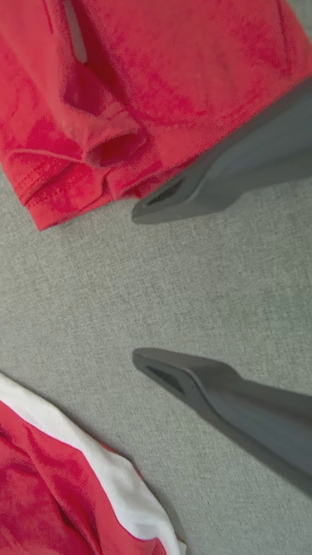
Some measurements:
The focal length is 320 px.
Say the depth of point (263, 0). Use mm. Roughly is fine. 108
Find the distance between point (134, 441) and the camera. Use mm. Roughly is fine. 189
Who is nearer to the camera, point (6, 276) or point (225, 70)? point (225, 70)
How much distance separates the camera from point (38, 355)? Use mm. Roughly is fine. 200
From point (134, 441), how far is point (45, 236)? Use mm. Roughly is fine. 135
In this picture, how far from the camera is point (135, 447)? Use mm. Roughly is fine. 190
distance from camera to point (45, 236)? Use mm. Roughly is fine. 169
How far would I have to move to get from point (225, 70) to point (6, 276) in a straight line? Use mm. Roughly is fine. 157
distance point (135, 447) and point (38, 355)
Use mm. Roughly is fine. 86
